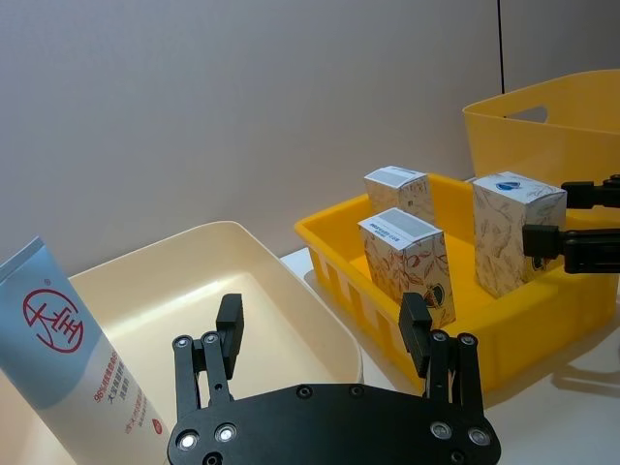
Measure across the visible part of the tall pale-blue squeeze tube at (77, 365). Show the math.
Real span: about 5.2 cm
Edge pixels: (27, 400), (110, 344)
Span in the image = sqrt((110 - 27)^2 + (400 - 344)^2) = 100 px
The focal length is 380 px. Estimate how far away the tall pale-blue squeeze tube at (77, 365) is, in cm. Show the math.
Distance = focal length * real span / span in the image = 380 * 5.2 / 100 = 19.8 cm
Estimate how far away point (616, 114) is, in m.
0.494
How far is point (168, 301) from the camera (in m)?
0.456
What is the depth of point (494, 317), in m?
0.218
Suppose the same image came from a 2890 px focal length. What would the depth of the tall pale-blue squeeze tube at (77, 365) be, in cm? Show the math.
Distance = focal length * real span / span in the image = 2890 * 5.2 / 100 = 150.3 cm
